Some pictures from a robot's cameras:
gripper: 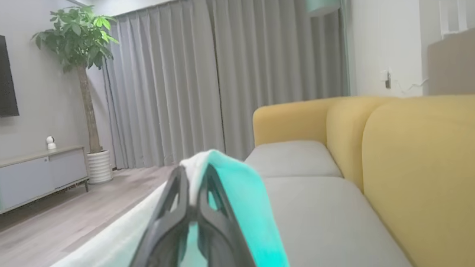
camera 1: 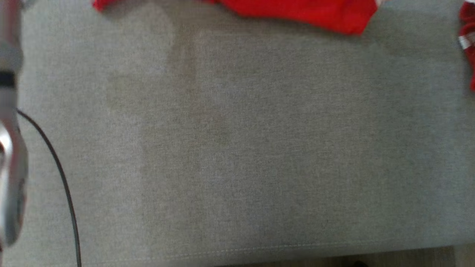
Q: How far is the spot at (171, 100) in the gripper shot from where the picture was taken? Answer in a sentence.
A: The distance from the camera to the spot at (171, 100) in the gripper shot comes out to 12.5 ft.
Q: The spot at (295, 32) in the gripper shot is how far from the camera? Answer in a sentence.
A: The spot at (295, 32) in the gripper shot lies at roughly 11.6 ft from the camera.
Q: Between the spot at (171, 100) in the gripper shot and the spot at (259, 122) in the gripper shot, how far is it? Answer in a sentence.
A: The 3D distance between the spot at (259, 122) in the gripper shot and the spot at (171, 100) in the gripper shot comes to 4.9 ft.
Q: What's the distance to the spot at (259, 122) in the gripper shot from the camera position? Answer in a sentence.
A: The distance from the camera to the spot at (259, 122) in the gripper shot is 9.3 ft.
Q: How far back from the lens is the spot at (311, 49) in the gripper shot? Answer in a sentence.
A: Along the camera's viewing axis, the spot at (311, 49) in the gripper shot is 11.5 ft out.
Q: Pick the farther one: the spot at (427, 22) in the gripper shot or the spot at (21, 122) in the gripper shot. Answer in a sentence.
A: Of the spot at (427, 22) in the gripper shot and the spot at (21, 122) in the gripper shot, the more remote from the camera is the spot at (21, 122) in the gripper shot.
